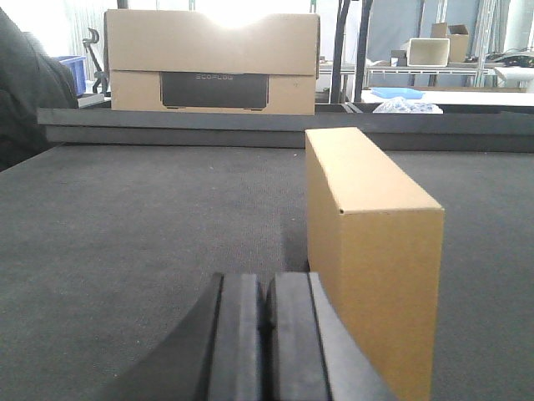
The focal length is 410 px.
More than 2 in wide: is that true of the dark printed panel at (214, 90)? Yes.
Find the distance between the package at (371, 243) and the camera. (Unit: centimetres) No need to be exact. 22
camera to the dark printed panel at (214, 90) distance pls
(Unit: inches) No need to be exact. 37
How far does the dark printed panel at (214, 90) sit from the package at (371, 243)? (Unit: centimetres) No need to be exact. 78
